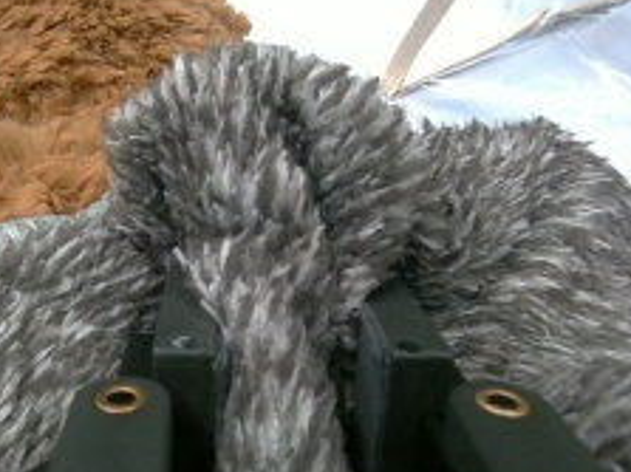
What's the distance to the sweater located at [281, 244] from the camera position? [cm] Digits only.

8.2

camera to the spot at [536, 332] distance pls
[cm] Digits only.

9.5

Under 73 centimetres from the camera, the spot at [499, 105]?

Yes.

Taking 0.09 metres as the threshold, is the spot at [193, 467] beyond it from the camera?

No.

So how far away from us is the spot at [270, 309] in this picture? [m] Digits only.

0.076

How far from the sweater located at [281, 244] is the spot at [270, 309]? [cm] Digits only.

1.0

